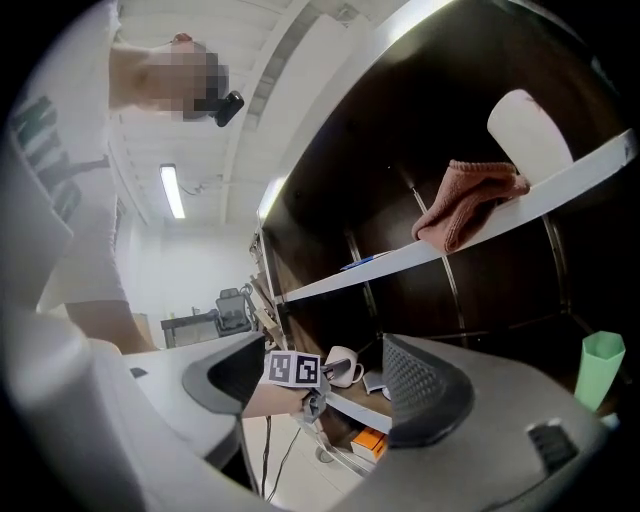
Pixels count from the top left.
For this image, determine the depth of pixel (260, 157).
[a] 1.32 m [b] 0.57 m [c] 2.02 m [d] 0.87 m
Answer: [c]
Estimate the camera's range to pixel (202, 183).
[a] 1.78 m [b] 0.56 m [c] 0.31 m [d] 1.00 m
Answer: [a]
how far away is pixel (269, 128) from the camera in this shot
[a] 2.18 m [b] 1.36 m
Answer: [b]
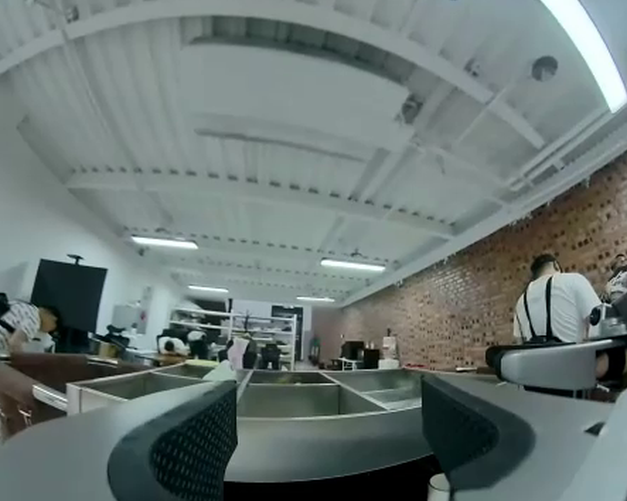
For this image, determine the depth of pixel (467, 280).
[a] 2.61 m [b] 1.35 m
Answer: [a]
Estimate the camera's range to pixel (360, 196).
[a] 4.35 m [b] 1.64 m [c] 1.00 m [d] 2.67 m
Answer: [d]
how far away is pixel (521, 288) from the camera in this shot
[a] 0.88 m [b] 1.76 m
Answer: [b]
